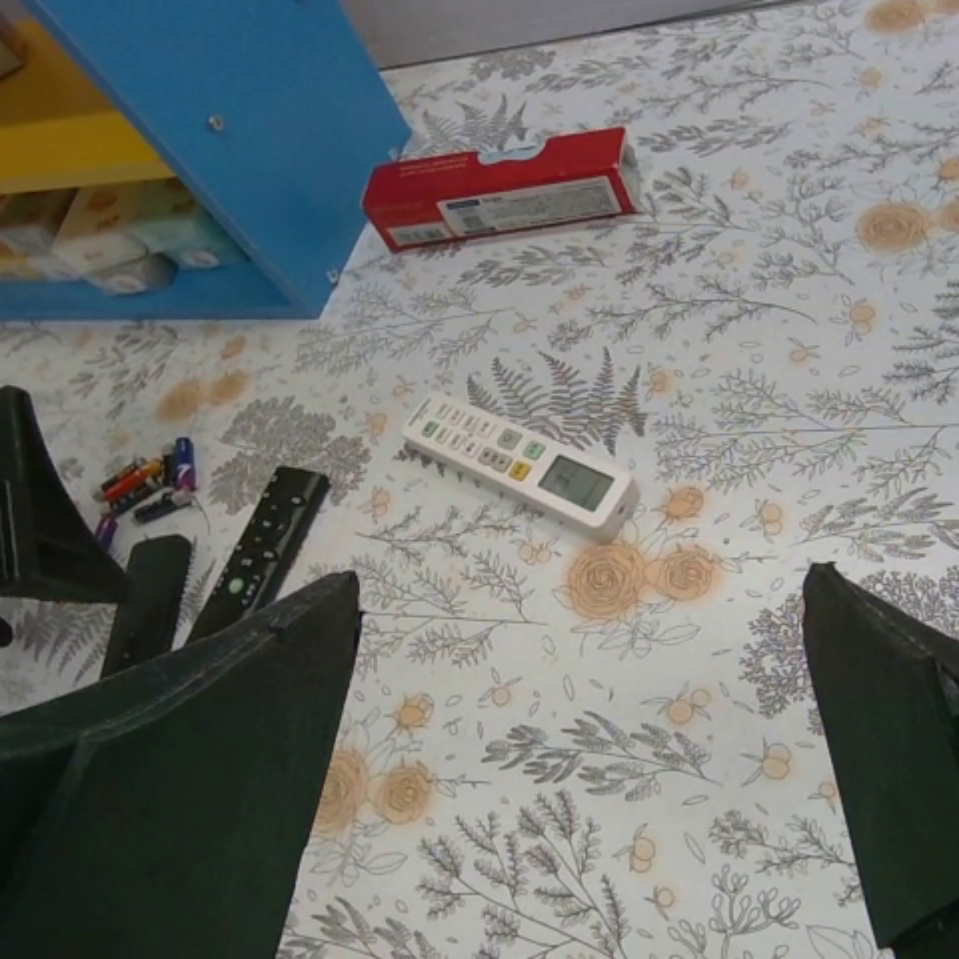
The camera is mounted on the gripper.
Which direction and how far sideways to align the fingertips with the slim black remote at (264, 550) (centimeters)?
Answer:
Left: 18.8 centimeters.
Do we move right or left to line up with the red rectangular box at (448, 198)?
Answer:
Left.
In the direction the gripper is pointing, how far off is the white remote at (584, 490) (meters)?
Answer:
0.179 meters.
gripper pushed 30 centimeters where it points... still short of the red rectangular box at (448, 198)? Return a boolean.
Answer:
True
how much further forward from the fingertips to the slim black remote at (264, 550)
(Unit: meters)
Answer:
0.184 meters.
